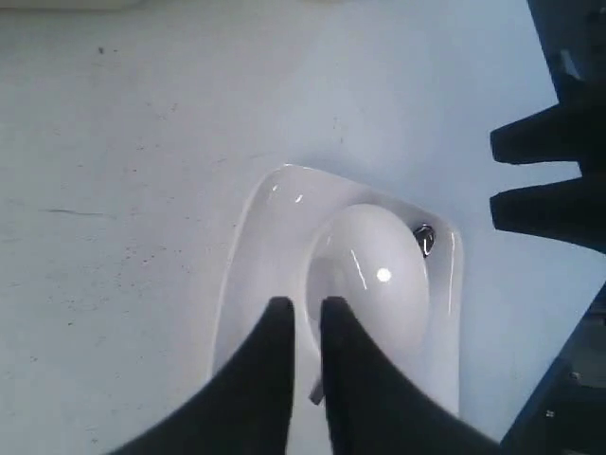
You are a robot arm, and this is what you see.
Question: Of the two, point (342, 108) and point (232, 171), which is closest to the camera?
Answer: point (232, 171)

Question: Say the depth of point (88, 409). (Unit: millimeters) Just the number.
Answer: 240

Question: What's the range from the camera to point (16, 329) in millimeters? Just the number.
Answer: 229

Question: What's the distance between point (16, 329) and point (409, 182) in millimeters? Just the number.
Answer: 323

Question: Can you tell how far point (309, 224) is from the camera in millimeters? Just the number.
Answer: 350

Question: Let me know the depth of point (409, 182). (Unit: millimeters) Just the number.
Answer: 431

